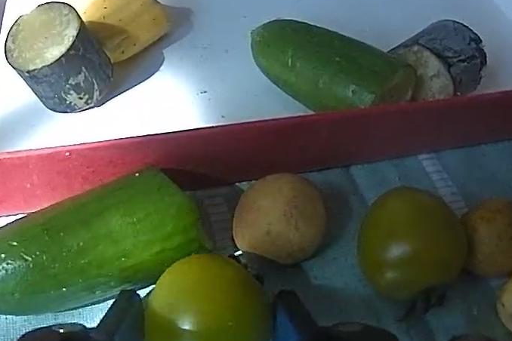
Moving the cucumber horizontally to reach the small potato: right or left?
right
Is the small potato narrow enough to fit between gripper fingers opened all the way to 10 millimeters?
no
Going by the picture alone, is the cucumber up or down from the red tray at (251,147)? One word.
down
